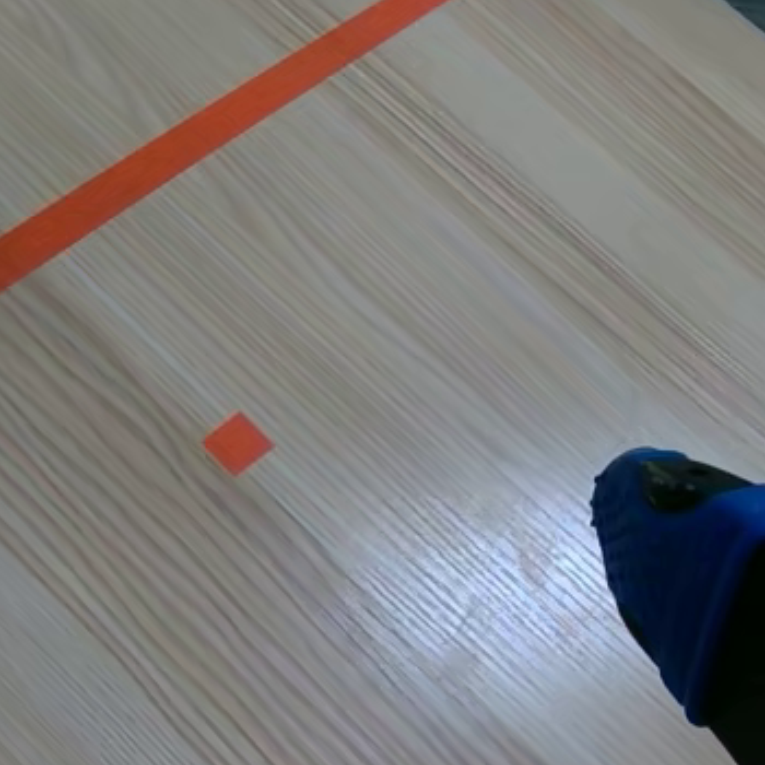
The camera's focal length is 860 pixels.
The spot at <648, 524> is 21.2 centimeters above the tabletop.
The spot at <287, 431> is 0.0 centimeters above the tabletop.
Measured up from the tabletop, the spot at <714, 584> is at 22.1 centimeters.
